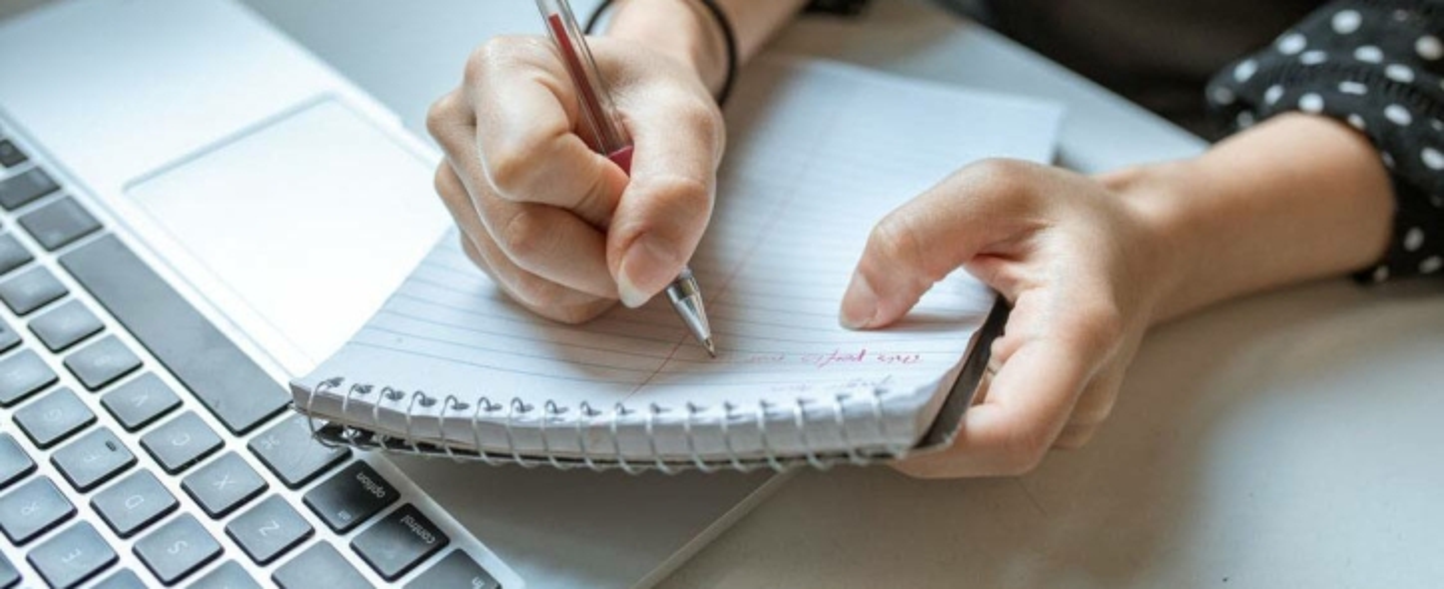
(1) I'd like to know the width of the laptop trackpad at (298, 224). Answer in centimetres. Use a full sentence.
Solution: To fit around the laptop trackpad at (298, 224), the fingers should spread 9.4 centimetres.
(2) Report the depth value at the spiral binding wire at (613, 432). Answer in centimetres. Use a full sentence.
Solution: From the lens, the spiral binding wire at (613, 432) is about 49.8 centimetres away.
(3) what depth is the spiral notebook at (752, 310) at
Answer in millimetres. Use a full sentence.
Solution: The distance between the lens and the spiral notebook at (752, 310) is 563 millimetres.
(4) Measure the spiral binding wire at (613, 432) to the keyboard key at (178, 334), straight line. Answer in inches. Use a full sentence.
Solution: The direct distance between the spiral binding wire at (613, 432) and the keyboard key at (178, 334) works out to 6.0 inches.
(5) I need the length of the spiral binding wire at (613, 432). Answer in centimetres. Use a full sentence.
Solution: From one end to the other, the spiral binding wire at (613, 432) is roughly 15.2 centimetres.
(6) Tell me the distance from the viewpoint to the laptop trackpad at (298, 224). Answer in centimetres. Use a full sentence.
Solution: In camera coordinates, the laptop trackpad at (298, 224) has a depth of 62.0 centimetres.
